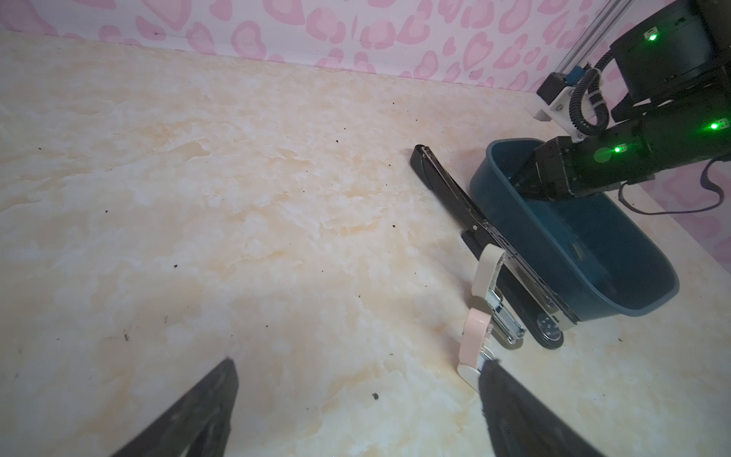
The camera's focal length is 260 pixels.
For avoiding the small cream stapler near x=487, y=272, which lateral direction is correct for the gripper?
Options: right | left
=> left
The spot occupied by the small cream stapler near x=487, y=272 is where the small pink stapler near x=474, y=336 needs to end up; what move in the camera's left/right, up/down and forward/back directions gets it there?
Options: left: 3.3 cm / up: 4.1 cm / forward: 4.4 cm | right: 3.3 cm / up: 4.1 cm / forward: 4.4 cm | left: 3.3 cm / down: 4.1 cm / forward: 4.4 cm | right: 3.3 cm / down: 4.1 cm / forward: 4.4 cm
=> right: 3.3 cm / up: 4.1 cm / forward: 4.4 cm
